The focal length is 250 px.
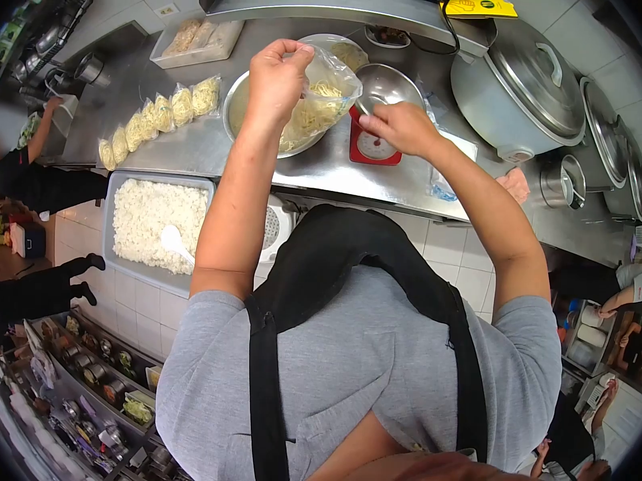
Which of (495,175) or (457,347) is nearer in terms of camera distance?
(457,347)

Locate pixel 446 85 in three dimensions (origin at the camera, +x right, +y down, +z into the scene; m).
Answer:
(0.405, -0.497, 0.599)

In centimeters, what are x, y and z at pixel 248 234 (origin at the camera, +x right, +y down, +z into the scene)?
(-10.4, -0.9, 34.1)

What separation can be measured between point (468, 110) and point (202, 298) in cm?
78.2

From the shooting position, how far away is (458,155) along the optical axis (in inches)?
13.99

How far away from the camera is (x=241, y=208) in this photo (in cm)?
31.9

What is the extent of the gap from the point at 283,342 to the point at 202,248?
0.666 feet

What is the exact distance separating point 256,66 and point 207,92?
0.50 m

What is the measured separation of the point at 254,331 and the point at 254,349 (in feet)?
0.08

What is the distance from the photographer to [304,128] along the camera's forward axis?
0.39 m

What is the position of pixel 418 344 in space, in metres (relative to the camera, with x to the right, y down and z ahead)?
(0.095, 0.101, 0.211)

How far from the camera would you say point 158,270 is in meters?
0.88

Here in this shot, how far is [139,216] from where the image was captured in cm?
85.8

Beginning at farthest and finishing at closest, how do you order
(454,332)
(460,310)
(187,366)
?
(460,310)
(454,332)
(187,366)

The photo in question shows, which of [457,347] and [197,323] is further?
[197,323]

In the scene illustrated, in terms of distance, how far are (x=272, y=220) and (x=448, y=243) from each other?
1.14m

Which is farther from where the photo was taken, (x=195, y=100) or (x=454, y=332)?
(x=195, y=100)

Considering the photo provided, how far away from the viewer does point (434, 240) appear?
1.48 meters

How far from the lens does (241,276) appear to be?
35.3 cm

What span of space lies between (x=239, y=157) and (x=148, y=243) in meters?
0.85

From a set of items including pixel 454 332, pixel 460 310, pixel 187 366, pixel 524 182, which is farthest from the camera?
pixel 524 182

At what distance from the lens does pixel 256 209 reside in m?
0.34

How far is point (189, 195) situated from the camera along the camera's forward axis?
34.26 inches
